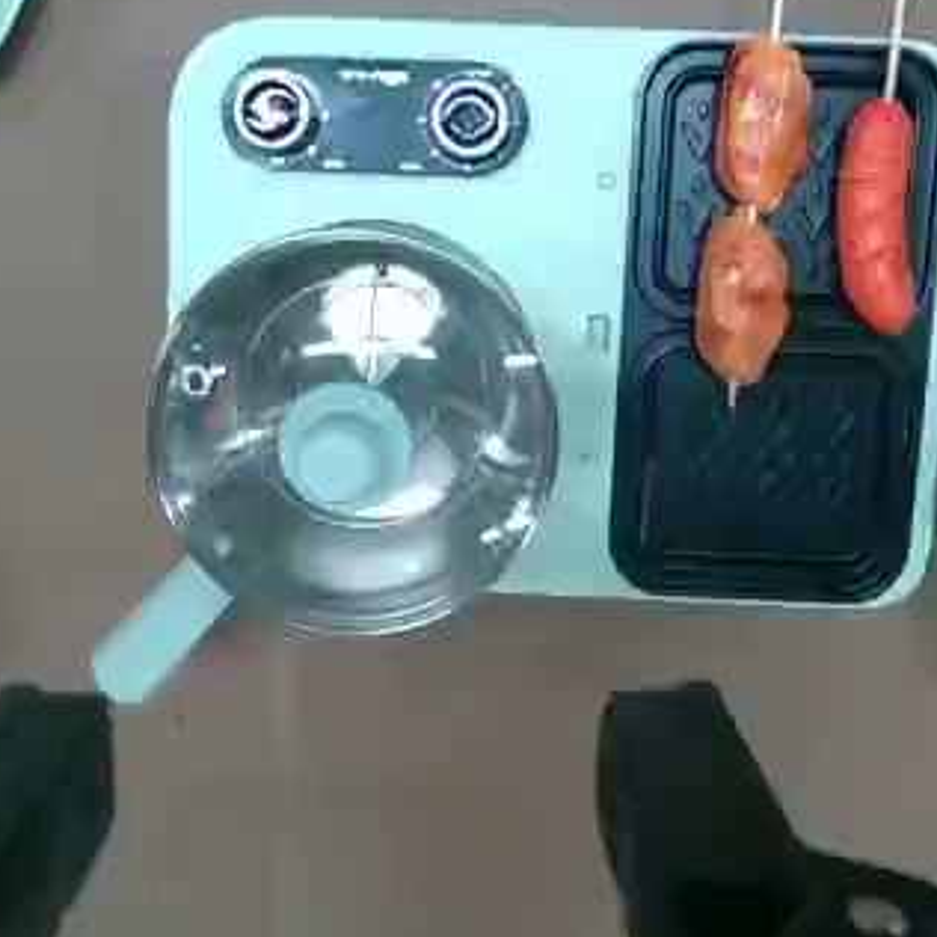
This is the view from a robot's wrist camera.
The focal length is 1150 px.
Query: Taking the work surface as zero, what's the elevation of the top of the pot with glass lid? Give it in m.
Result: 0.180 m
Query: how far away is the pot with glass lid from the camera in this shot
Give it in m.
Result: 0.405 m
